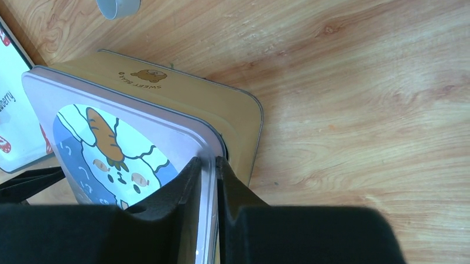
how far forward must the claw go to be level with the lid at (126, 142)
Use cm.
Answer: 2.6 cm.
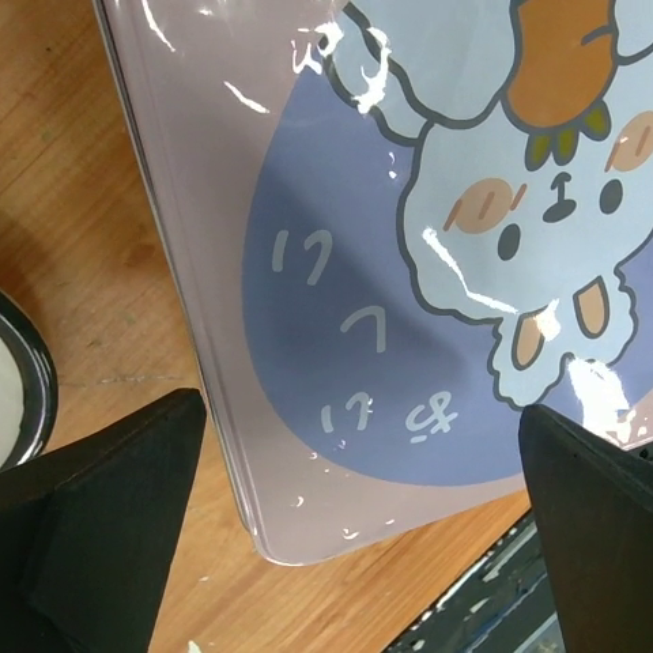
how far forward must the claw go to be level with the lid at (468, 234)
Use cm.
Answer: 2.5 cm.
